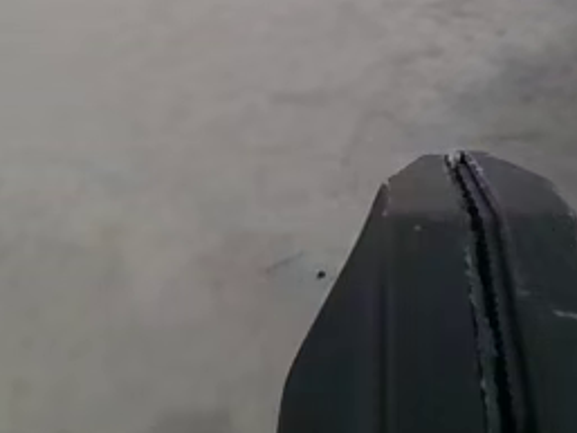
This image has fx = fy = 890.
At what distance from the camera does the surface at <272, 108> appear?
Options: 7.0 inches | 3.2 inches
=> 7.0 inches
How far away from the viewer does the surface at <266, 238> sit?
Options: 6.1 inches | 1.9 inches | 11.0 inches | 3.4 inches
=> 6.1 inches
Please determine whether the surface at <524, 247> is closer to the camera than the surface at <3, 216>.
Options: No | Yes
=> Yes
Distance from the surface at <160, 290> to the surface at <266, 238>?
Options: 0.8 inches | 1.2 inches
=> 0.8 inches
